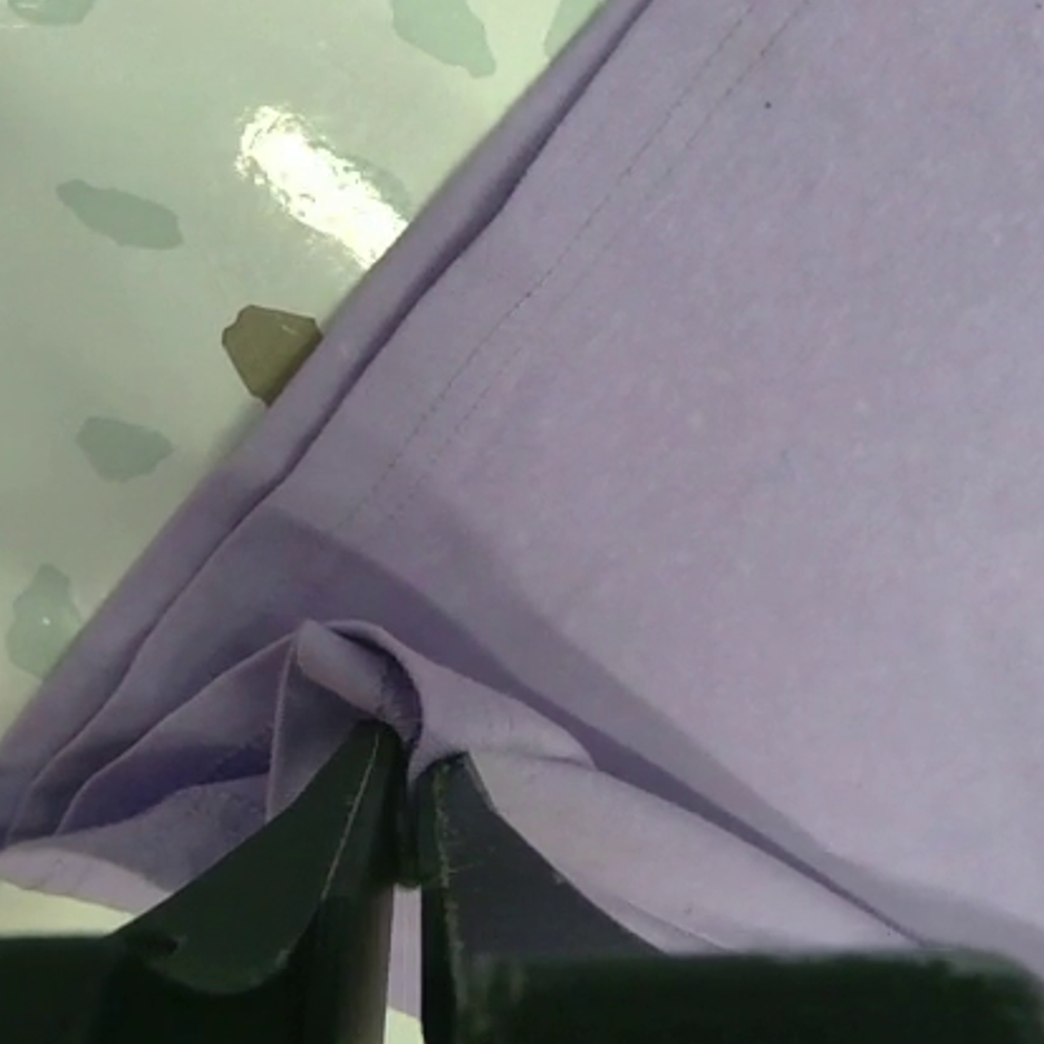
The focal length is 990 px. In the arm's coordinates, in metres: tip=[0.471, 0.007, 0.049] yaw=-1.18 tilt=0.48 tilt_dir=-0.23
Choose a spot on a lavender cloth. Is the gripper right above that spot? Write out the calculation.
Lavender cloth: pixel (851, 419)
Where the gripper would land: (387, 693)
Error right in the picture ≈ 0.099 m
Error up in the picture ≈ 0.031 m
Picture right, in the arm's axes = (cos(yaw), sin(yaw)) = (cos(-1.18), sin(-1.18)) = (0.381, -0.925)
Picture up, in the arm's axes = (-sin(yaw), cos(yaw)) = (0.925, 0.381)
Move = error right · picture right + error up · picture up = 0.099 · (0.381, -0.925) + 0.031 · (0.925, 0.381) = (0.066, -0.080) m
New position = tip + move = (0.471, 0.007) + (0.066, -0.080) = (0.537, -0.073) m
Length of the move = √(0.066² + (-0.080)²) = 0.104 m
Lined up (within 0.02 m)? 0.104 ≥ 0.02, so no
